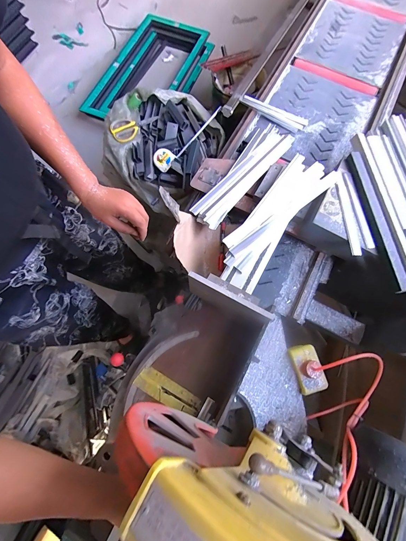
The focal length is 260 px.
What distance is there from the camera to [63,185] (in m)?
0.544

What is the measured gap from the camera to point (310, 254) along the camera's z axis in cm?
69.5

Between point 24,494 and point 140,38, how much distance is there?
8.404 ft

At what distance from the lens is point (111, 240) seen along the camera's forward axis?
2.410ft

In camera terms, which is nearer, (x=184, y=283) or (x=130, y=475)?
(x=130, y=475)

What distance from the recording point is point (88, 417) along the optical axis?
115.5 cm

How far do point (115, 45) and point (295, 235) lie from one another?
7.435 ft

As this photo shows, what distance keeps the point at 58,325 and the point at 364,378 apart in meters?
0.999

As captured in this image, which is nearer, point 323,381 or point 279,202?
point 323,381

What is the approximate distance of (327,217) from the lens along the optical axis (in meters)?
0.599

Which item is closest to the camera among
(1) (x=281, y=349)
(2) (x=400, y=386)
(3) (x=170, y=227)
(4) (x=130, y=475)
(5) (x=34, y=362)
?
(4) (x=130, y=475)

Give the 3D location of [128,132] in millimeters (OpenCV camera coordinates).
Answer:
(-258, -480, 897)

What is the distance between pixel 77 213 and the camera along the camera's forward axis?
0.578 m

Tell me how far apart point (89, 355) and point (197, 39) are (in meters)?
2.152

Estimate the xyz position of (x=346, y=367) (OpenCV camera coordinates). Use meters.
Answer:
(0.531, 0.361, 0.959)

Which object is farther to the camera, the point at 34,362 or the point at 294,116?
the point at 34,362

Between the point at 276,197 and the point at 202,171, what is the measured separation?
218mm

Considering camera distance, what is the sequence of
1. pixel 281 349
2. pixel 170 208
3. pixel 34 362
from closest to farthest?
1. pixel 170 208
2. pixel 281 349
3. pixel 34 362

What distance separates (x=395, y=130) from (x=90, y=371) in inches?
56.11

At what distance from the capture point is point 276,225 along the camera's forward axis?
625mm

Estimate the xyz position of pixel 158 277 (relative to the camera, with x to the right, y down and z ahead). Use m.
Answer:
(-0.226, 0.036, 1.331)

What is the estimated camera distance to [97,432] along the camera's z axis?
3.687 ft

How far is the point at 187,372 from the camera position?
24.15 inches
